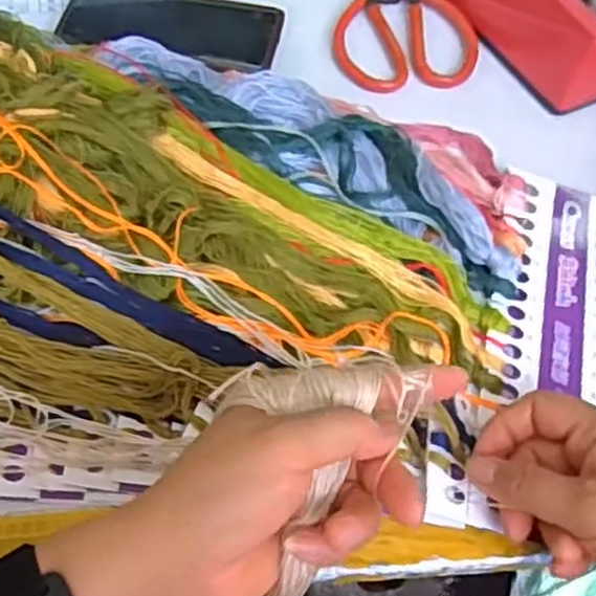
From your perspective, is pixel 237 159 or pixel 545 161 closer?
pixel 237 159

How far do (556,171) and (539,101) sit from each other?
2.40 inches

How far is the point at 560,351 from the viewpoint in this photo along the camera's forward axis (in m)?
0.49

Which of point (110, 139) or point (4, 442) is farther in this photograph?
point (110, 139)

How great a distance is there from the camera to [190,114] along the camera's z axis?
0.48 metres

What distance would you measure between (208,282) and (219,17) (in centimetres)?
26.2

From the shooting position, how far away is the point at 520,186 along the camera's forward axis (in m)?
0.55

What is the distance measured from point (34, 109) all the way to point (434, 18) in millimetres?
330

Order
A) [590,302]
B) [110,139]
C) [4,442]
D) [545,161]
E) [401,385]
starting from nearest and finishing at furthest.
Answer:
[401,385] < [4,442] < [110,139] < [590,302] < [545,161]

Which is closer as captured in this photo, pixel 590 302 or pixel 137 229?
pixel 137 229

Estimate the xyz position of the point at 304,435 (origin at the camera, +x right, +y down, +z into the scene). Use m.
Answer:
(0.001, 0.056, 0.316)

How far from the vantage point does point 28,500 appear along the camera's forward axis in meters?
0.39

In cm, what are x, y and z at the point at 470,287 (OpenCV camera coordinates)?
(10.0, -0.5, 49.6)

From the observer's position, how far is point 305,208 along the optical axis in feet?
1.57

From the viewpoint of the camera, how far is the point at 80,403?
422 millimetres

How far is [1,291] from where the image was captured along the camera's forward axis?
0.42 metres

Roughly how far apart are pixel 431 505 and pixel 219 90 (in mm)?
284

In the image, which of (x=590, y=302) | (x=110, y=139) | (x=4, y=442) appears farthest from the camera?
(x=590, y=302)

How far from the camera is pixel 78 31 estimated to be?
0.57m

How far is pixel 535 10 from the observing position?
581mm

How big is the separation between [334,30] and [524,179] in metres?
0.19

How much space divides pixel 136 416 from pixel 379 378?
0.14m

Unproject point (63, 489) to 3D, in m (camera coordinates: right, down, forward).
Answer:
(-0.126, 0.104, 0.396)
